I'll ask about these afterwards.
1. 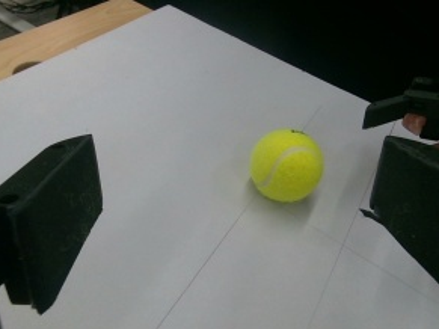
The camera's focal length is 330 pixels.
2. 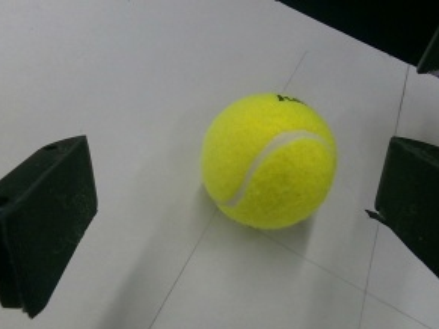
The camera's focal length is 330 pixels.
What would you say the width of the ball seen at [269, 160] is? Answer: about 0.061 meters
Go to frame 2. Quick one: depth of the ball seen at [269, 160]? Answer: about 0.134 meters
